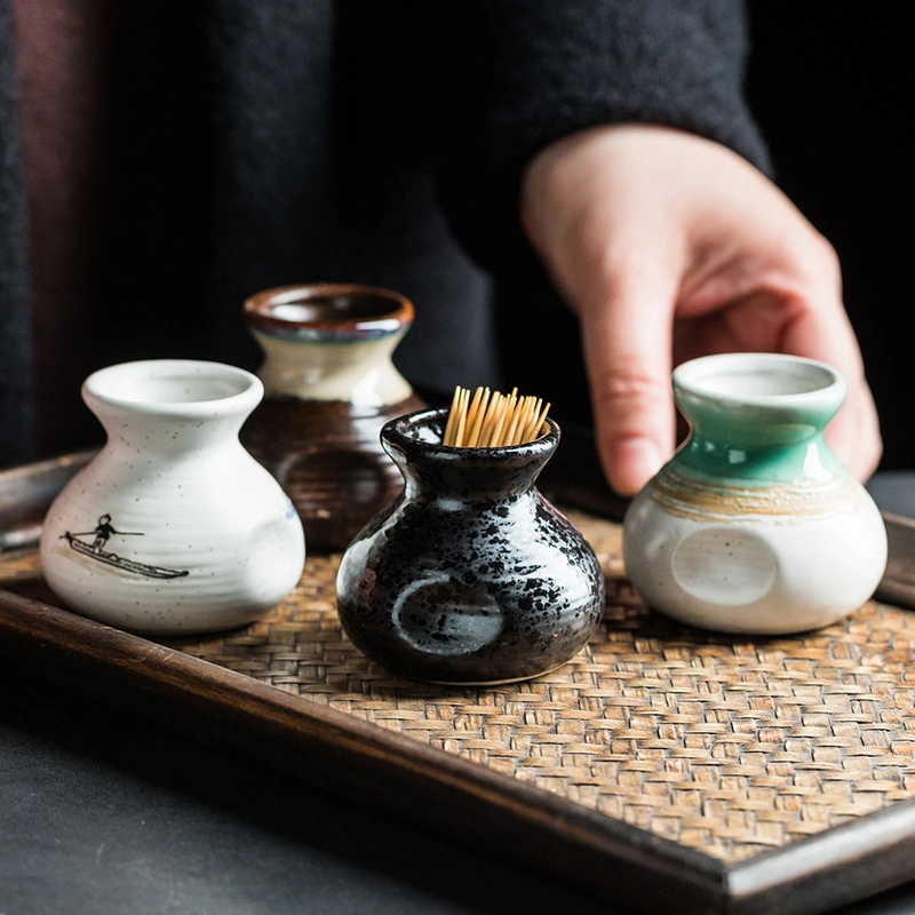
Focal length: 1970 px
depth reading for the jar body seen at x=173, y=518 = 46 cm
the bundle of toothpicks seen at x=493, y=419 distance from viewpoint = 45 cm
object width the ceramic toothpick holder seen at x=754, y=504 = 6 cm
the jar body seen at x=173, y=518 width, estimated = 6 cm
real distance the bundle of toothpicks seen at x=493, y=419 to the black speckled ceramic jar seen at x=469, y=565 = 4 cm
